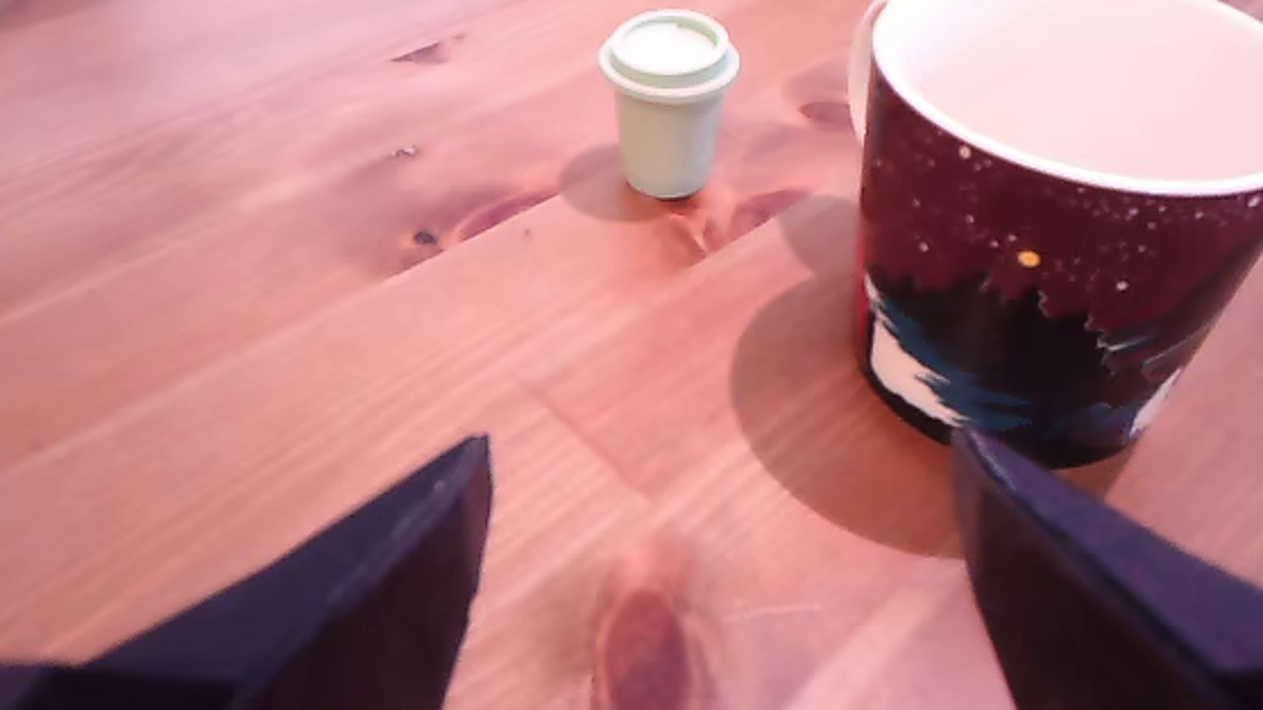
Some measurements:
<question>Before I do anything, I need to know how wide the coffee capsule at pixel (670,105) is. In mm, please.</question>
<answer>I'd estimate 30 millimeters.</answer>
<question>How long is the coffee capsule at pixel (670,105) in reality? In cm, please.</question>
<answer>Best guess, 5.0 centimeters.</answer>
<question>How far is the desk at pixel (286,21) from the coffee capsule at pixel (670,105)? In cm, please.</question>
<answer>~16.8 centimeters</answer>
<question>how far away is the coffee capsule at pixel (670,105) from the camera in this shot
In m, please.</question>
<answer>Maybe 0.259 meters.</answer>
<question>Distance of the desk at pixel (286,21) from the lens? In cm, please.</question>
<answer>35.4 centimeters.</answer>
